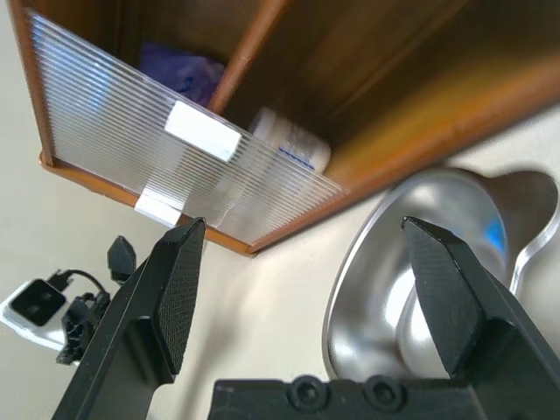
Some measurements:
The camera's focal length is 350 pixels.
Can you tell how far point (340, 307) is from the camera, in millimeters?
about 238 mm

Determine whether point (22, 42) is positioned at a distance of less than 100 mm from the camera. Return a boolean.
false

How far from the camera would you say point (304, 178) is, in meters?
about 0.338 m

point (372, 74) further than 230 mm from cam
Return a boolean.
true

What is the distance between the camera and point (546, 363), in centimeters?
about 6.1 cm

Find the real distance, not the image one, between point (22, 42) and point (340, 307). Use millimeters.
about 314 mm

